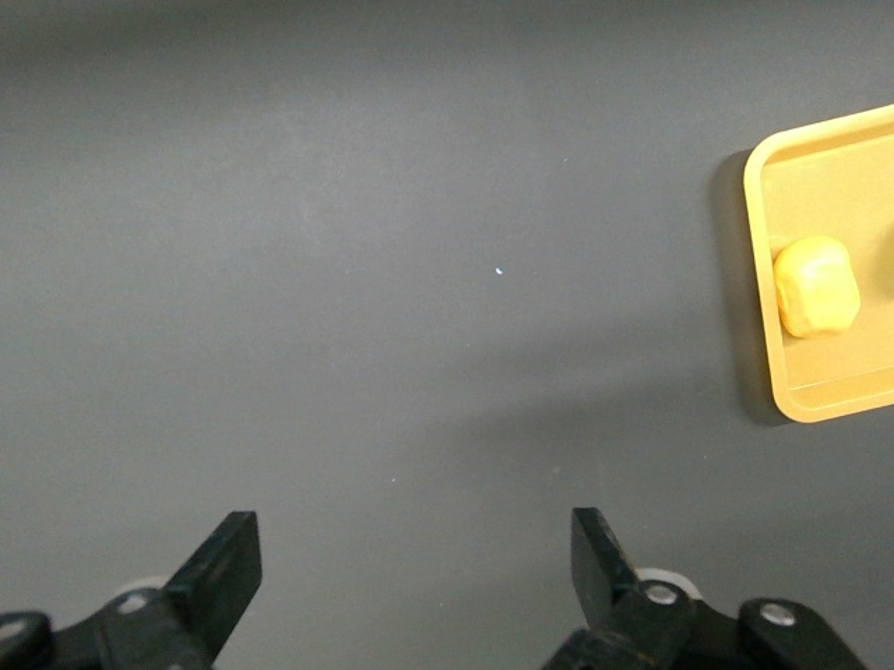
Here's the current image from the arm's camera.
What is the true length of the potato, not its size in pixels? Round it. Reply in plain English.
The estimate for the length of the potato is 0.09 m.

Q: distance between the tray at column 761, row 154 and the potato at column 816, row 285? Round it. Reply in plain English.
The estimated distance from the potato to the tray is 0.12 m.

Quick one: depth of the potato? Round it. Reply in plain English.
The distance between the lens and the potato is 0.45 m.

